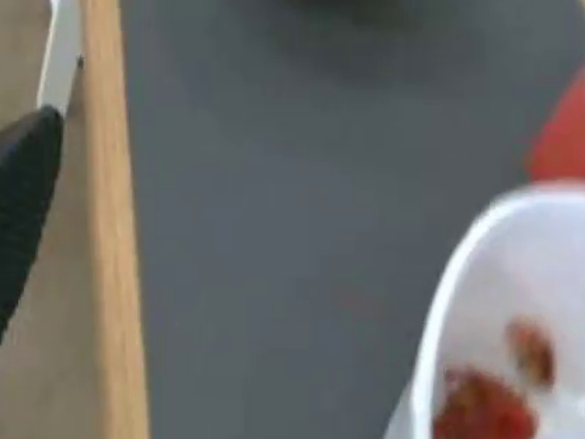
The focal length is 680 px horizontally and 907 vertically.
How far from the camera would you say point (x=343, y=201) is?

Around 388 mm.

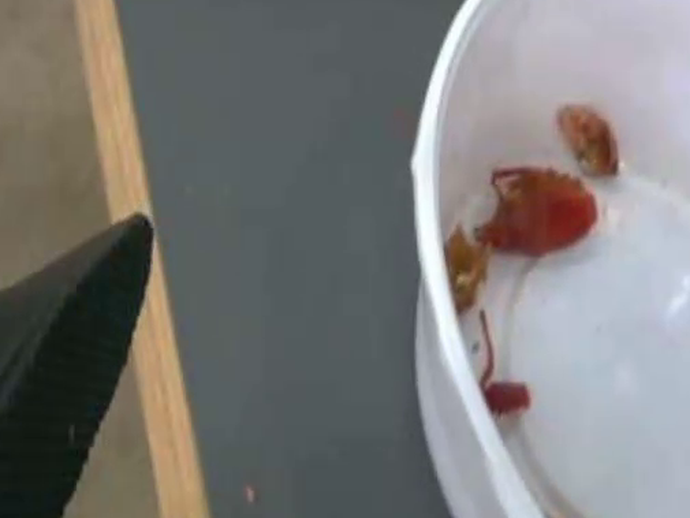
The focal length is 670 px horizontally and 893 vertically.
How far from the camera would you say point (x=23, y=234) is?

Around 1124 mm.

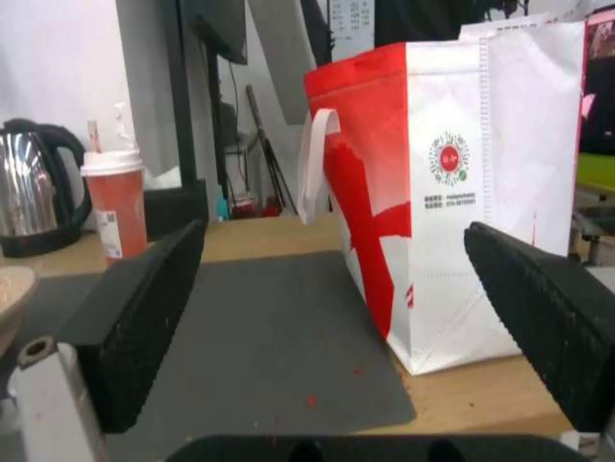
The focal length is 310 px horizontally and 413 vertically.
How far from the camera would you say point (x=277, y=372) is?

Around 391 mm.

